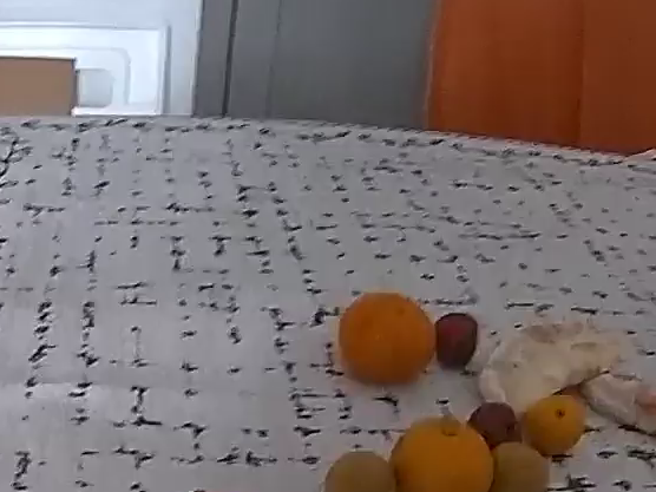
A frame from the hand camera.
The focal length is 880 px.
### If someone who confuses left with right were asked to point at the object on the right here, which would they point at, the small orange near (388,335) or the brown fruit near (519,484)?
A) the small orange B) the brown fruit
A) the small orange

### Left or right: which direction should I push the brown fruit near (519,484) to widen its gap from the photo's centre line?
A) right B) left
A) right

